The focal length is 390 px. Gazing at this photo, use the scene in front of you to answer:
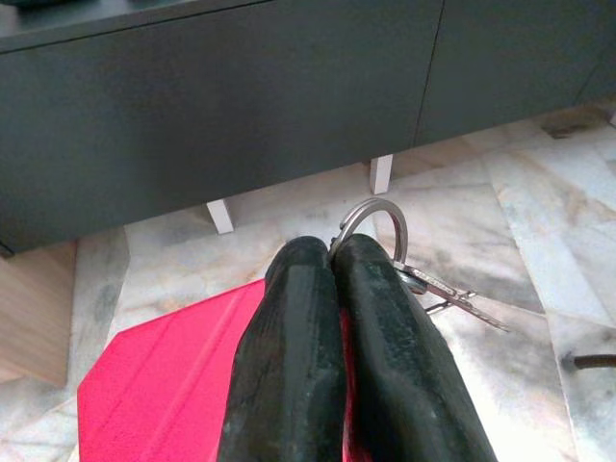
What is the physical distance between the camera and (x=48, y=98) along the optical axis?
48.3cm

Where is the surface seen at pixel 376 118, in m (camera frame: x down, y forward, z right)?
(-0.188, 0.669, 0.123)

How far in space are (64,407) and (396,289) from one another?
860 millimetres

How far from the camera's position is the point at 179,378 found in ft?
0.995

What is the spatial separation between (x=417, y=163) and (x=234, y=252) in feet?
1.727

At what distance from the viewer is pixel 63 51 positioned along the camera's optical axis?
44.8 cm

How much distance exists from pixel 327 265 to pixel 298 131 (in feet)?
1.918

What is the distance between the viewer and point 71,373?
0.756 m

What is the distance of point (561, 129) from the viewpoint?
1069 millimetres

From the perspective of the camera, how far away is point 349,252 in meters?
0.082

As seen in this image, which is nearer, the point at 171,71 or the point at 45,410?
the point at 171,71

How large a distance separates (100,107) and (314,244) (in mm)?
531

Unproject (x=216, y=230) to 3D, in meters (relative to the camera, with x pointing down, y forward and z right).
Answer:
(0.005, 0.941, -0.216)

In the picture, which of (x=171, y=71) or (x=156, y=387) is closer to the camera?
(x=156, y=387)

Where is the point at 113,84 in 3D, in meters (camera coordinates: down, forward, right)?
(-0.183, 0.493, -0.244)

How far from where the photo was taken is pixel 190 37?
0.477m

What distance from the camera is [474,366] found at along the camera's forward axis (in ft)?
2.355

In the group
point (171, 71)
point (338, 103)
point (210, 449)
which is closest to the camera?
point (210, 449)

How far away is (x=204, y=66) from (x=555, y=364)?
2.553 ft

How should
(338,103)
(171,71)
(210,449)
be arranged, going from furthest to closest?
1. (338,103)
2. (171,71)
3. (210,449)

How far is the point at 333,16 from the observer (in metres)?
0.509

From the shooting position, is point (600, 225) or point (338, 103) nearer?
point (338, 103)

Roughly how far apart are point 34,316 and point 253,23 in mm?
637
